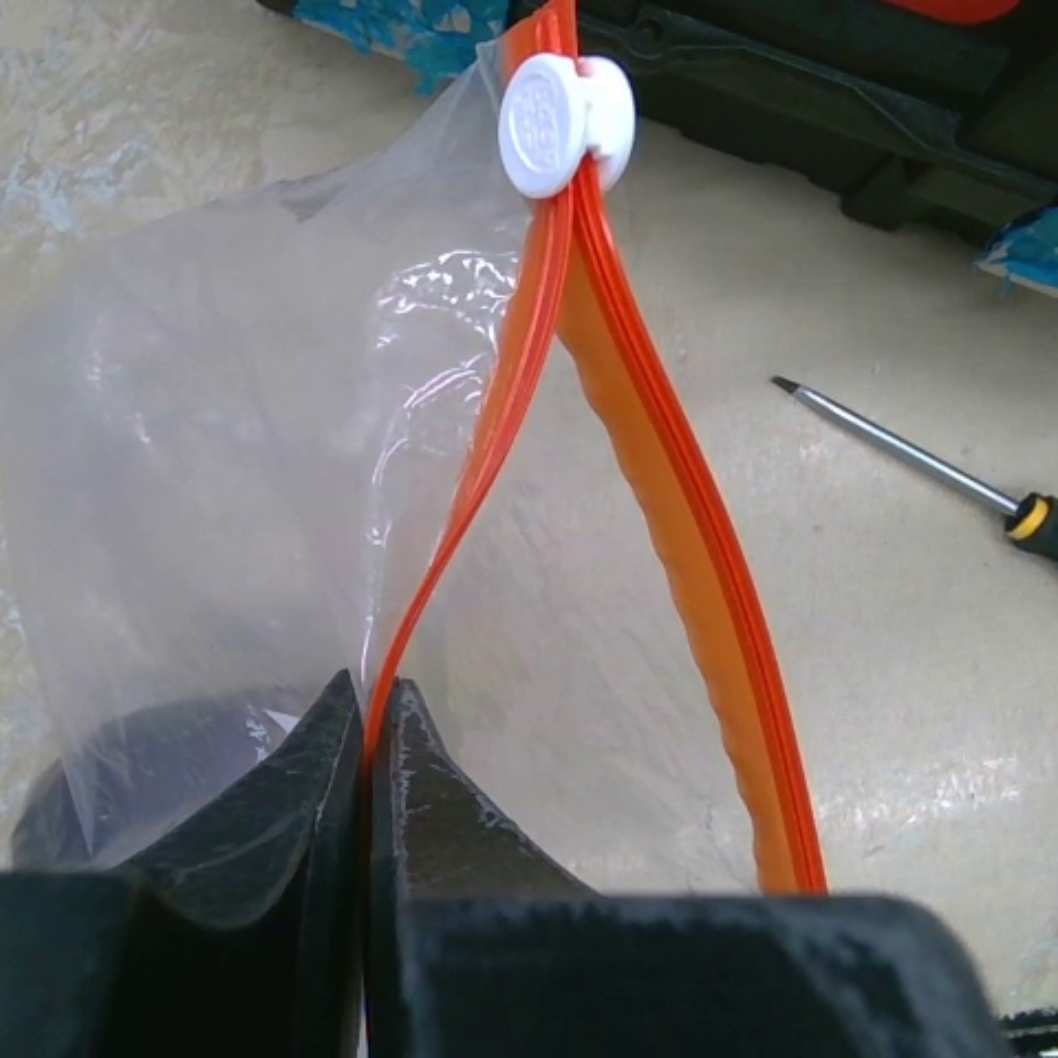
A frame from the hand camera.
Question: How much is the width of the white slider?
Answer: 15 millimeters.

Question: Estimate the camera's range to the white slider.
Answer: 102 millimeters.

